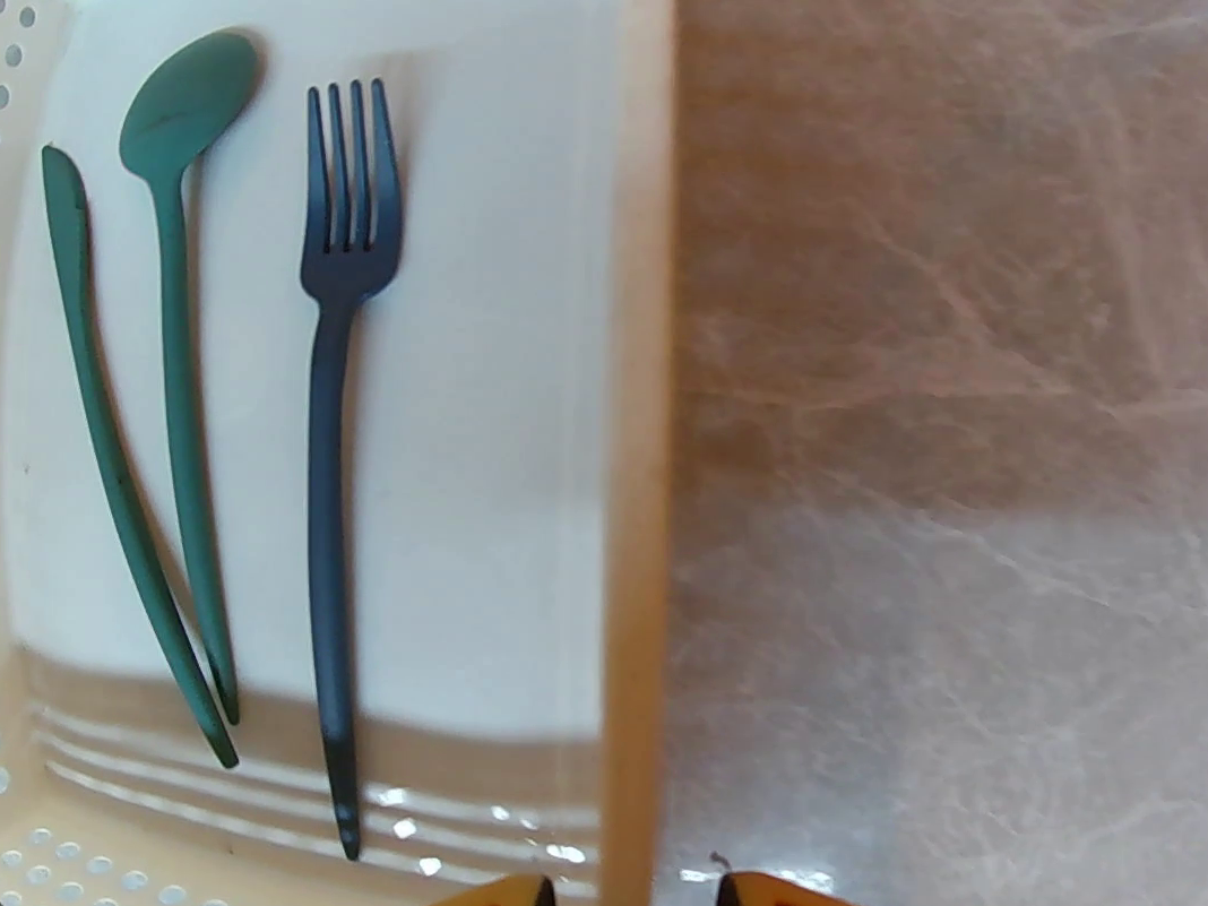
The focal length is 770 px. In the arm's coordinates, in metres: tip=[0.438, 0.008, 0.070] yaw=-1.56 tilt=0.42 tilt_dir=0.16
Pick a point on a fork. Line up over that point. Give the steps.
Fork: pixel (331, 425)
Spot straight below the gripper: (651, 718)
Gap right in the image ≈ -0.066 m
Gap up in the image ≈ 0.062 m
Image right, in the arm's axes = (cos(yaw), sin(yaw)) = (cos(-1.56), sin(-1.56)) = (0.011, -1.000)
Image up, in the arm's axes = (-sin(yaw), cos(yaw)) = (1.000, 0.011)
Move = gap right × image right + gap up × image up = -0.066 × (0.011, -1.000) + 0.062 × (1.000, 0.011) = (0.061, 0.067) m
Goal = tip + move = (0.438, 0.008) + (0.061, 0.067) = (0.499, 0.075) m
Distance to move = √(0.061² + 0.067²) = 0.091 m
Lined up before the move (within 0.02 m)? 0.091 ≥ 0.02, so no
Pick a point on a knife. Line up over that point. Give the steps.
Knife: pixel (95, 415)
Spot straight below the gripper: (651, 718)
Gap right in the image ≈ -0.141 m
Gap up in the image ≈ 0.069 m
Image right, in the arm's axes = (cos(yaw), sin(yaw)) = (cos(-1.56), sin(-1.56)) = (0.011, -1.000)
Image up, in the arm's axes = (-sin(yaw), cos(yaw)) = (1.000, 0.011)
Move = gap right × image right + gap up × image up = -0.141 × (0.011, -1.000) + 0.069 × (1.000, 0.011) = (0.067, 0.142) m
Goal = tip + move = (0.438, 0.008) + (0.067, 0.142) = (0.505, 0.150) m
Distance to move = √(0.067² + 0.142²) = 0.157 m
Lined up before the move (within 0.02 m)? 0.157 ≥ 0.02, so no
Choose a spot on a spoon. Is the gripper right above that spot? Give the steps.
Spoon: pixel (173, 222)
Spot straight below the gripper: (651, 718)
Gap right in the image ≈ -0.112 m
Gap up in the image ≈ 0.113 m
Image right, in the arm's axes = (cos(yaw), sin(yaw)) = (cos(-1.56), sin(-1.56)) = (0.011, -1.000)
Image up, in the arm's axes = (-sin(yaw), cos(yaw)) = (1.000, 0.011)
Move = gap right × image right + gap up × image up = -0.112 × (0.011, -1.000) + 0.113 × (1.000, 0.011) = (0.112, 0.113) m
Goal = tip + move = (0.438, 0.008) + (0.112, 0.113) = (0.550, 0.121) m
Distance to move = √(0.112² + 0.113²) = 0.159 m
Lined up (within 0.02 m)? 0.159 ≥ 0.02, so no
